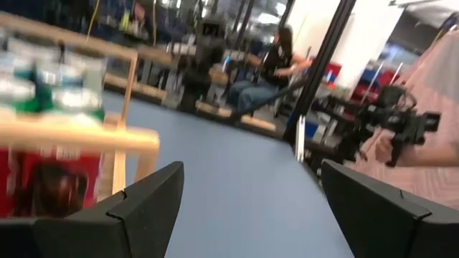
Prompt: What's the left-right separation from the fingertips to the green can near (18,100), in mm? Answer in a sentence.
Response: The lateral shift required before the jaws line up with the green can near (18,100) is 232 mm to the left.

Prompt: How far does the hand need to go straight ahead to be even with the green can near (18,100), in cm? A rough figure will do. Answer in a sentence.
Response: Moving straight along its axis, the tool tip reaches the level of the green can near (18,100) after 14 cm.

